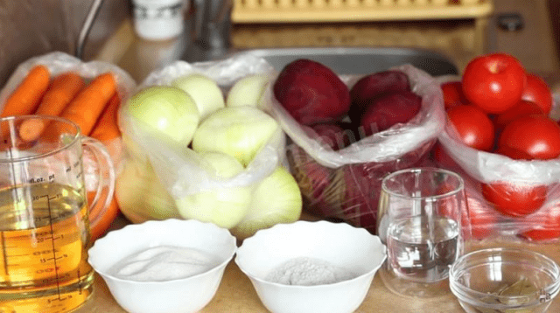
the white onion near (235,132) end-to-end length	0.09 m
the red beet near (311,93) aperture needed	0.09 m
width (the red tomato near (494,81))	0.07 m
